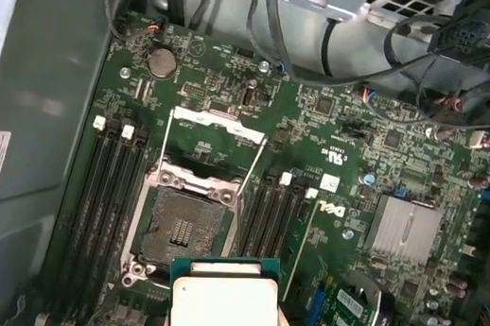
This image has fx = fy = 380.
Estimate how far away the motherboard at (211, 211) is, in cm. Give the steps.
Actual span ≈ 31.2 cm
Edges: (71, 170), (466, 286)
Span in the image = √((466 − 71)² + (286 − 170)²) = 412 px
Distance from the camera = focal length × actual span / span in the image = 380 × 31.2 / 412 = 28.8 cm
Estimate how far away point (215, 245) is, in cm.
28.2
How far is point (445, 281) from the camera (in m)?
0.29
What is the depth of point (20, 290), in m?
0.26
